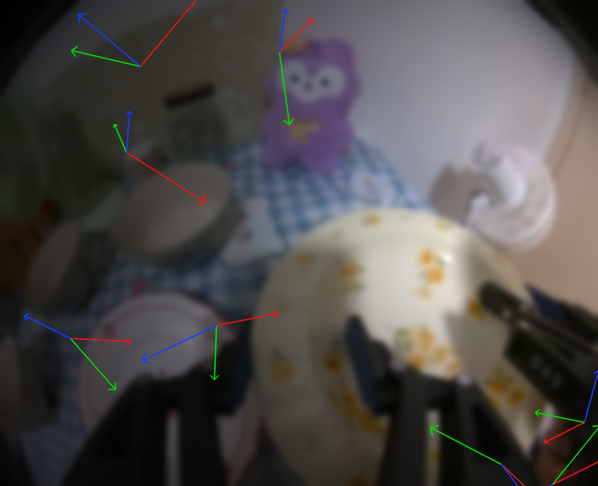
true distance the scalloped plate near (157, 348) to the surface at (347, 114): 357 mm
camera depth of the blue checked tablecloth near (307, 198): 281 mm
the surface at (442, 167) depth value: 513 mm
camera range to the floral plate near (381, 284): 146 mm
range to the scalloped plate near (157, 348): 162 mm
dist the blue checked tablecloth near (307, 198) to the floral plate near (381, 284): 171 mm
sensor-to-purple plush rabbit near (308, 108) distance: 246 mm
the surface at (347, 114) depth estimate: 272 mm
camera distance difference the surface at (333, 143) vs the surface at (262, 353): 188 mm
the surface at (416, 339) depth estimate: 127 mm
